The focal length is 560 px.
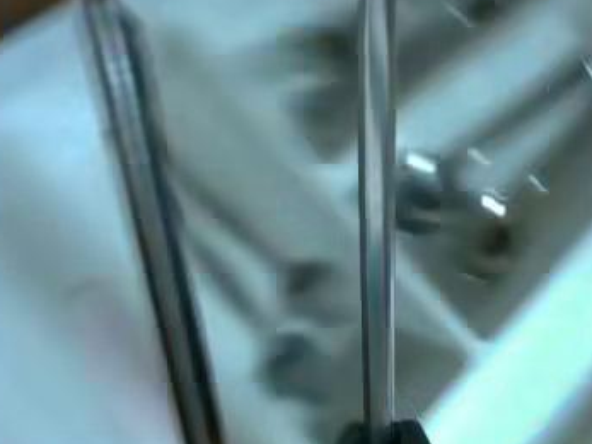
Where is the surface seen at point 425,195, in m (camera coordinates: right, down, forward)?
(0.069, -0.014, 0.289)

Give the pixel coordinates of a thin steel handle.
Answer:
(377, 202)

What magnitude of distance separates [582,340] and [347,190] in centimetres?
15.3

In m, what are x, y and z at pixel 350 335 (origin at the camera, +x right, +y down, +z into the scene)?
(0.027, 0.054, 0.263)

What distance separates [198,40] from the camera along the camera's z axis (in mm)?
276

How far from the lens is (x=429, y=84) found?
0.303 meters

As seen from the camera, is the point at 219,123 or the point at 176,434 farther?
the point at 219,123

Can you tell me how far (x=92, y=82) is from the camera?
0.840 feet

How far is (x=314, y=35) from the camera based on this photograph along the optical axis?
0.304 metres

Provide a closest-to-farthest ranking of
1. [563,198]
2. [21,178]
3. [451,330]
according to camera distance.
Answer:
1. [451,330]
2. [21,178]
3. [563,198]

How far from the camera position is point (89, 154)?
0.895 ft

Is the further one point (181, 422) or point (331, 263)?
point (331, 263)

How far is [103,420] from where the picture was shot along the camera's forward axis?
24.9 cm

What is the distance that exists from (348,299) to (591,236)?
0.485 feet

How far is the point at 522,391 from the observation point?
270 mm

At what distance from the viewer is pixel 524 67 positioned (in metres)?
0.315

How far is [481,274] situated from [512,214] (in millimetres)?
40

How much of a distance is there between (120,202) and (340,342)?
0.121 meters
